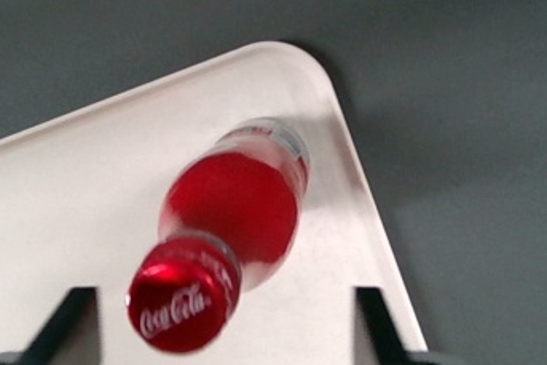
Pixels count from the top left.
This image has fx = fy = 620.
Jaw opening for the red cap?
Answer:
Around 1.0 inches, I'd say.
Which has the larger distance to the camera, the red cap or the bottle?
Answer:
It's the bottle.
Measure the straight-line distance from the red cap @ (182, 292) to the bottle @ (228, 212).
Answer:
Best guess: 1.8 inches.
